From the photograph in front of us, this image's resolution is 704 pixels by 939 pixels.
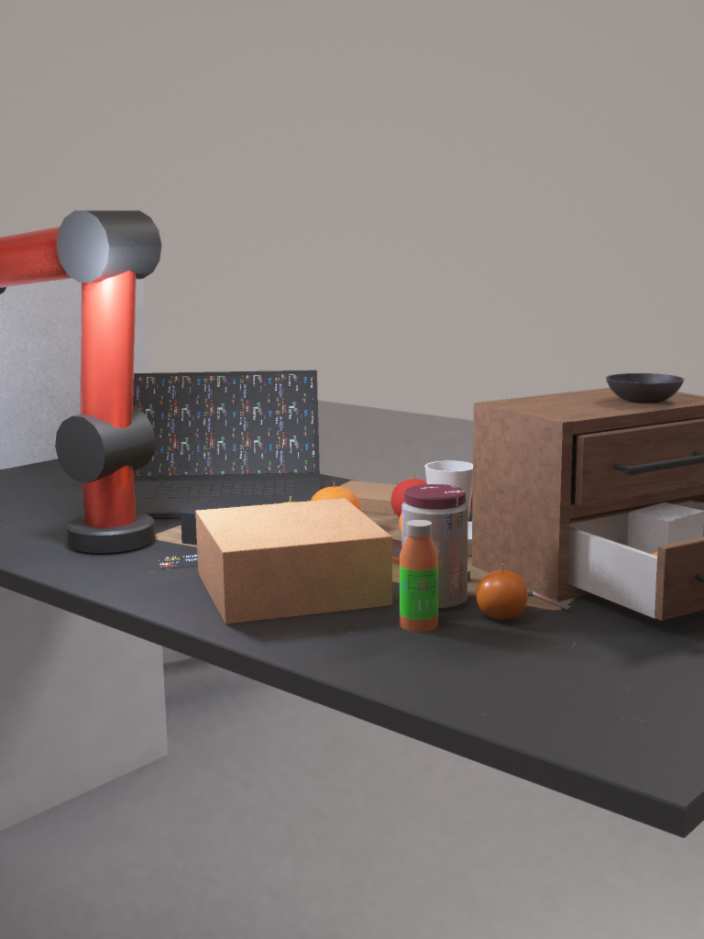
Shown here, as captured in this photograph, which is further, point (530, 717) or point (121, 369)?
point (121, 369)

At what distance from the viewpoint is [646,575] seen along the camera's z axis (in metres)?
1.339

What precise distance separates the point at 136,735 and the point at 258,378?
0.984 metres

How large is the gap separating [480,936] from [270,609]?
0.971 metres

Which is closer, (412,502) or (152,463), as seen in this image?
(412,502)

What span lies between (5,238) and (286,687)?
0.900m

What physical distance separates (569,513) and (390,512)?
19.73 inches

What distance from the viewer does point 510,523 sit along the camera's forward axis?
1514 millimetres

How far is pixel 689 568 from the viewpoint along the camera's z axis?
1.332m

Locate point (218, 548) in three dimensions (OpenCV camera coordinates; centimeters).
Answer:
(-16.5, 9.8, 138.9)

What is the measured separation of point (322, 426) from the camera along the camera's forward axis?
702.1 cm

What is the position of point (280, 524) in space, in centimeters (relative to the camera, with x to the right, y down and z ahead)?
(-9.4, 7.3, 148.0)

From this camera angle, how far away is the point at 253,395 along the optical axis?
215.9cm

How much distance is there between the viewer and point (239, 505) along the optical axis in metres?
1.754

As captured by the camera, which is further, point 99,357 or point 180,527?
point 180,527

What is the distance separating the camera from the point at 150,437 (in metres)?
1.716

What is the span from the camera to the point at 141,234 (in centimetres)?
161.1
